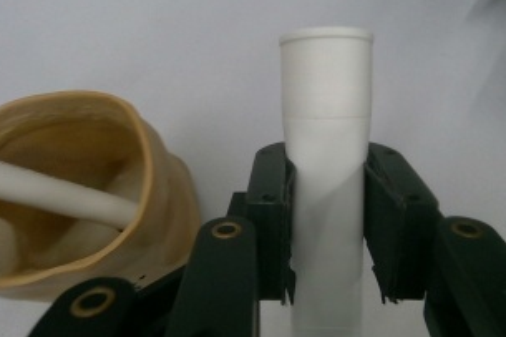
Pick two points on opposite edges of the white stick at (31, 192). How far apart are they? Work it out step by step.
Actual span: about 1.2 cm
Edges: (28, 204), (37, 172)
Span in the image = sqrt((37 - 28)^2 + (204 - 172)^2) = 33 px
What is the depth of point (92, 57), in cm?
23.1
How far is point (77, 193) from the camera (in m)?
0.14
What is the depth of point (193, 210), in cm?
16.7
